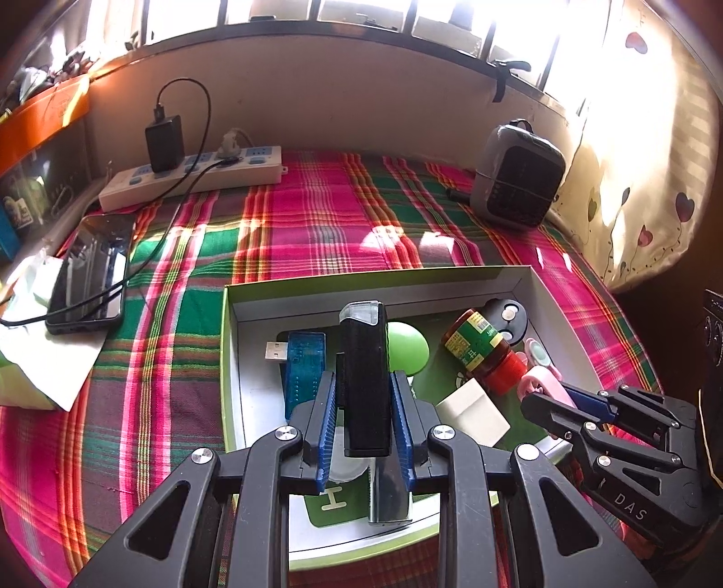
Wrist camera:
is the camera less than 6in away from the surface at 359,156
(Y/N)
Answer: N
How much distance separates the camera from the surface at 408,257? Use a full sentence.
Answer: In this image, the depth of the surface at 408,257 is roughly 9.6in.
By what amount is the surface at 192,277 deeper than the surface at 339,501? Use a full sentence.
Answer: Taking the surface at 339,501 as the reference, the surface at 192,277 is farther away by 2.8in.
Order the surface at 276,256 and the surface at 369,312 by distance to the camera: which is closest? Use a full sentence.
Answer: Between the surface at 369,312 and the surface at 276,256, the nearer to the camera turns out to be the surface at 369,312.
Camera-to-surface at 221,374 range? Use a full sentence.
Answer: In this image, the depth of the surface at 221,374 is roughly 4.5in.
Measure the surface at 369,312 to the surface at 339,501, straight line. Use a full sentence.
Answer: The actual distance between the surface at 369,312 and the surface at 339,501 is close to 3.8in.
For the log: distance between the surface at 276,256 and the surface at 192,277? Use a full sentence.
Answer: A string stretched from the surface at 276,256 to the surface at 192,277 would measure 2.8in.
